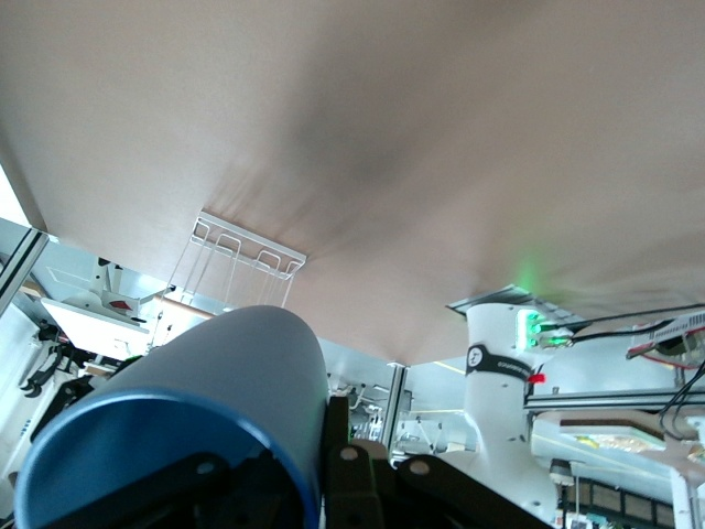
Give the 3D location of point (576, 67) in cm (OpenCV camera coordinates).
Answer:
(20.4, -18.3, 39.0)

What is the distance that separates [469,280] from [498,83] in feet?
1.477

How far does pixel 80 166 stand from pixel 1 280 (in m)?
0.520

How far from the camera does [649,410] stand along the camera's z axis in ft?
4.647

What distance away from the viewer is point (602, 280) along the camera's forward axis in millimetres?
705

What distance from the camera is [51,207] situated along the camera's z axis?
3.205 feet

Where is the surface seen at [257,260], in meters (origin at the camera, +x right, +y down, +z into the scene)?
(-0.210, -0.012, 0.914)

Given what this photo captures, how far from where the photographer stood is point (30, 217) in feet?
3.488

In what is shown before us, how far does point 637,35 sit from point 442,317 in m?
0.734

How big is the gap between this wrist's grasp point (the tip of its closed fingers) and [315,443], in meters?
0.041

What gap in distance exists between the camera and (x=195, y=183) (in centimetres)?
73.3

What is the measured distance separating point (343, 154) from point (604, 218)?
360 mm

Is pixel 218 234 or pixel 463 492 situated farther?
pixel 218 234

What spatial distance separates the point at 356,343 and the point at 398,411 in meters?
0.315

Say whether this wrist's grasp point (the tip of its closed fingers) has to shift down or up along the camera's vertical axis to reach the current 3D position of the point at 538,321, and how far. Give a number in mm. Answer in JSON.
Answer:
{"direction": "down", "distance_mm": 50}

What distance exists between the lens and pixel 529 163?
0.510 meters

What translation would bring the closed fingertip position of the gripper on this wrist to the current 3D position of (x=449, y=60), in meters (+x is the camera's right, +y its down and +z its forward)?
(0.103, -0.261, 0.249)

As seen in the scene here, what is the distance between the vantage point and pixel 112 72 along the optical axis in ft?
1.760

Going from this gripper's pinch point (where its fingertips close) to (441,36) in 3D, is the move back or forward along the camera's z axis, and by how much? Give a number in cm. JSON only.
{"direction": "forward", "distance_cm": 23.1}

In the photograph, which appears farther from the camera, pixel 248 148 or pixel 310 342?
pixel 248 148

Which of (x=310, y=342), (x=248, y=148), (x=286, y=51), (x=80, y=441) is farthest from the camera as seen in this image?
(x=248, y=148)

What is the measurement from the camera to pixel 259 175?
66.6 centimetres

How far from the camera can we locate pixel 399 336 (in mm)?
1209

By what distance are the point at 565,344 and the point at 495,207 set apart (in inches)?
17.31

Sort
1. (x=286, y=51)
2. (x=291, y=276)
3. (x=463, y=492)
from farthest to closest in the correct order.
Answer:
(x=291, y=276) > (x=286, y=51) > (x=463, y=492)

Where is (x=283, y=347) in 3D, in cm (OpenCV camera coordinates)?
(-2.6, 2.9, 15.4)
